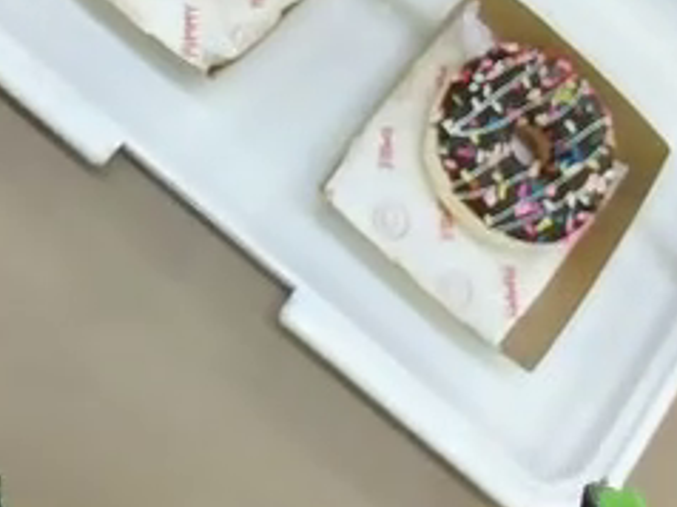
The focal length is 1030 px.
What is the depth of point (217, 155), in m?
0.461
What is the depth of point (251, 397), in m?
0.456
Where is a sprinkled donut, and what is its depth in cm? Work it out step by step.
Location: (524, 169)
Opposite edges: (464, 64), (576, 233)
Apparent size = sqrt((576 - 464)**2 + (233 - 64)**2) = 203 px
Physical size ~ 9.3 cm
Depth = focal length * physical size / apparent size = 1030 * 9.3 / 203 = 47.2 cm
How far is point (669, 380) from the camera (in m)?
0.475
